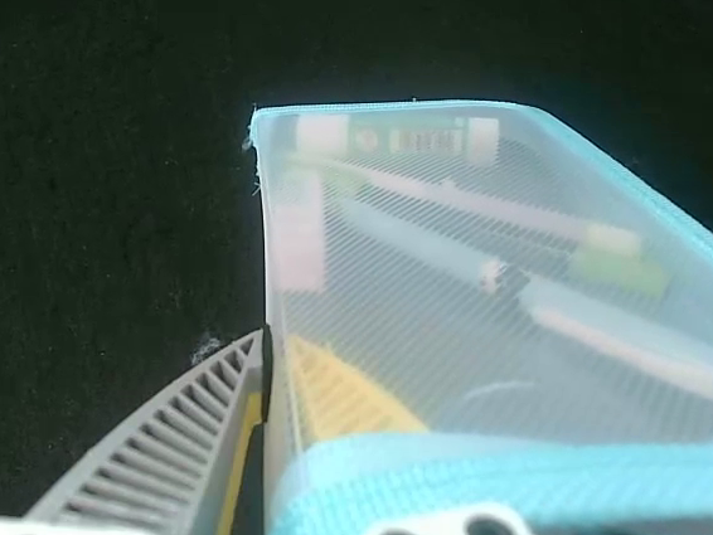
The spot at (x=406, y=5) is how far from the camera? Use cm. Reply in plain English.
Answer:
The range from the camera to the spot at (x=406, y=5) is 37.2 cm.
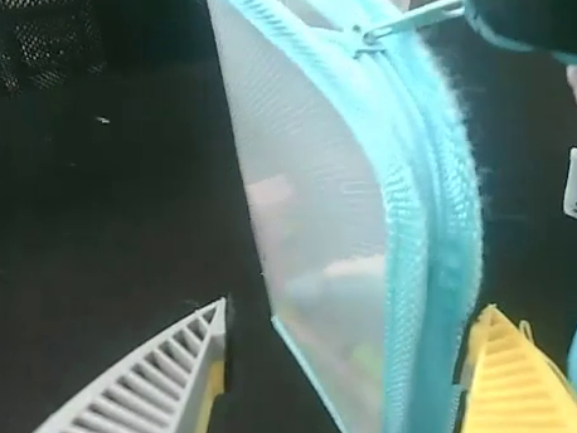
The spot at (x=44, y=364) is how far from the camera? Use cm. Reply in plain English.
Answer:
The range from the camera to the spot at (x=44, y=364) is 33.1 cm.
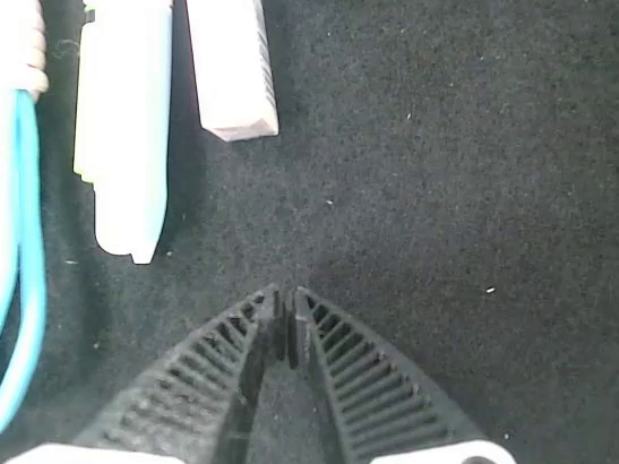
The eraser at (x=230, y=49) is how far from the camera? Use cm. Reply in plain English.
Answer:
The range from the camera to the eraser at (x=230, y=49) is 13.6 cm.
